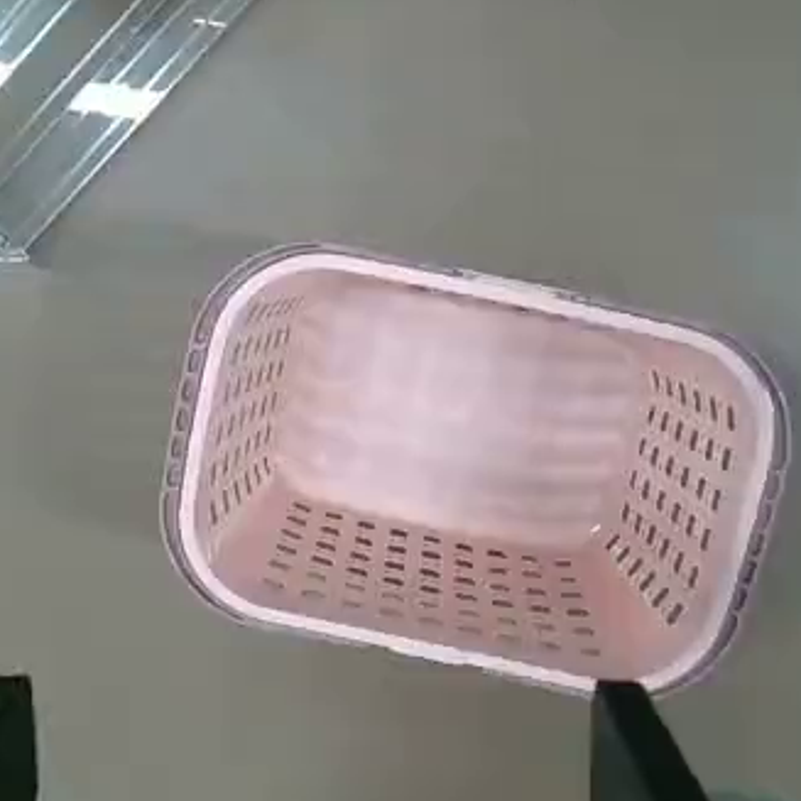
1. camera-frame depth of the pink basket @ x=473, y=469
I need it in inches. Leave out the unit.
25.5
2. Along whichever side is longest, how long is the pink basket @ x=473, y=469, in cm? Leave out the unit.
29.7
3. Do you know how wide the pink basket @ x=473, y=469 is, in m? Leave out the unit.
0.200
